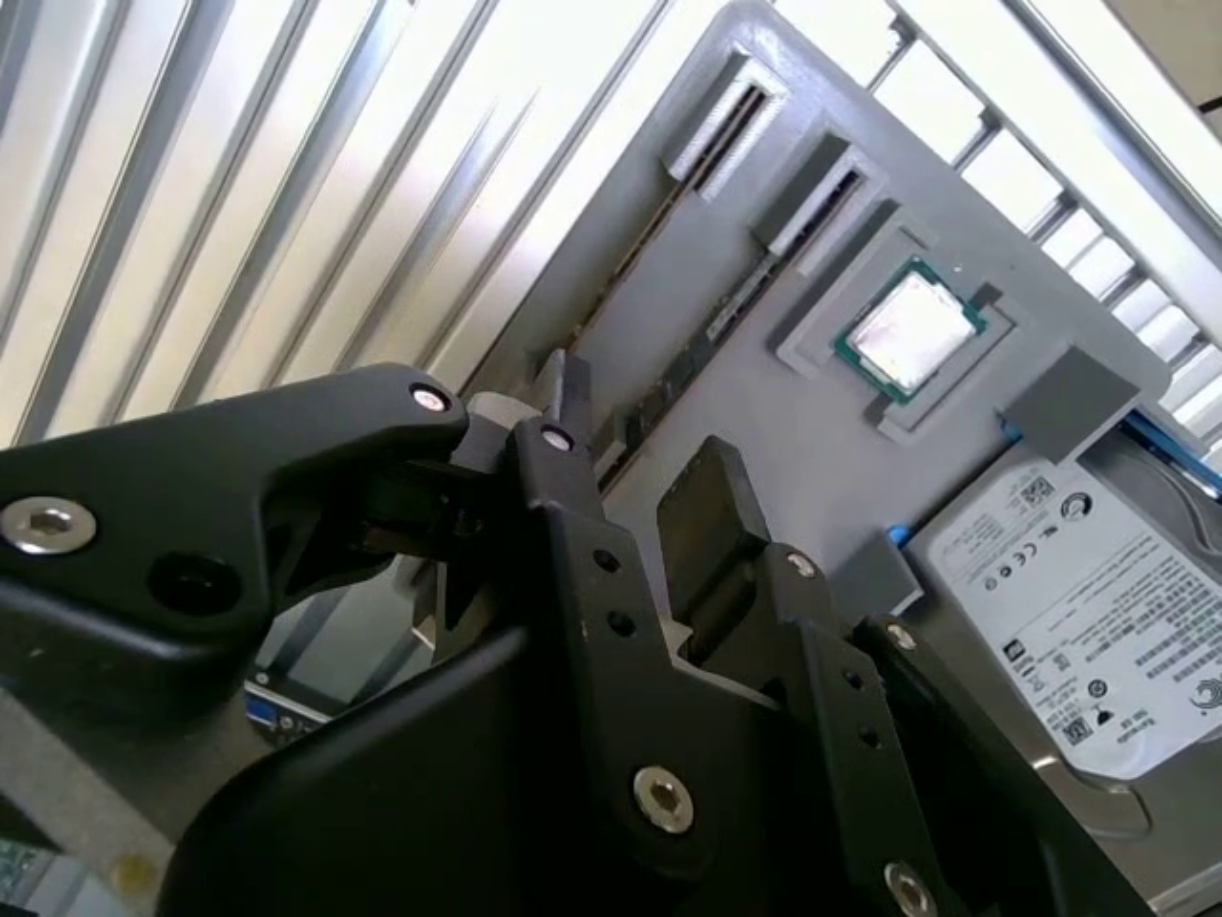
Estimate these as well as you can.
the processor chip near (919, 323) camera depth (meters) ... 0.24
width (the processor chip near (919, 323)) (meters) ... 0.04
